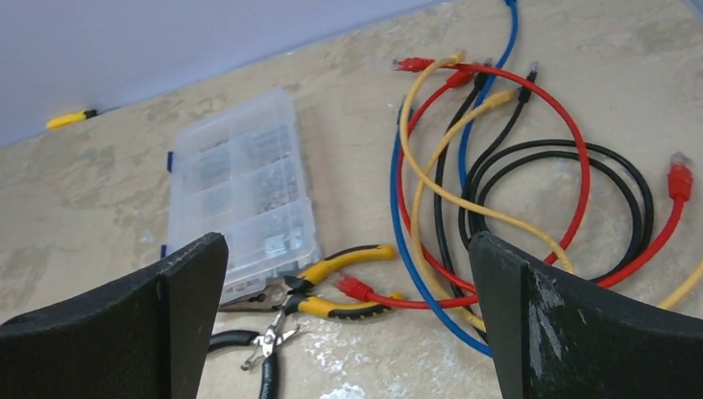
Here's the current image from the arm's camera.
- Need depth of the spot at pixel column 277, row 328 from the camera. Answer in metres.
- 0.340 m
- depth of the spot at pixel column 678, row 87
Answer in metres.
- 0.340 m
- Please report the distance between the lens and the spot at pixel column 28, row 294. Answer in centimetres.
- 46.5 cm
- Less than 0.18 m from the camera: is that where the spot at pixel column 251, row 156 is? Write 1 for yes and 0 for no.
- 0
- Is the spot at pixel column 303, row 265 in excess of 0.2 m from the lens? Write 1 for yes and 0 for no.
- 1
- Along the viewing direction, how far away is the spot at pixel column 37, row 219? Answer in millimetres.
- 531 mm
